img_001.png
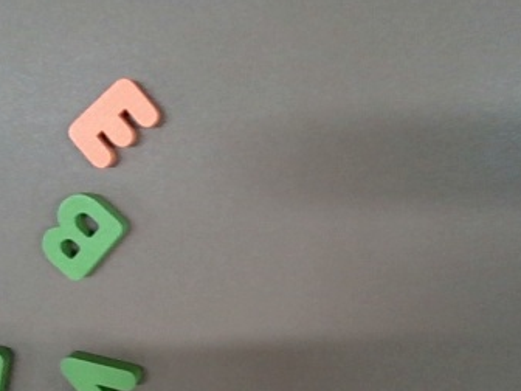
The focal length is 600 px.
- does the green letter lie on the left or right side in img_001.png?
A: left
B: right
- A
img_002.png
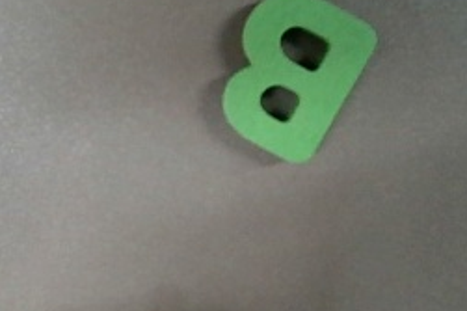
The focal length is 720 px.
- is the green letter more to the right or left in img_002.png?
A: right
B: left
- A
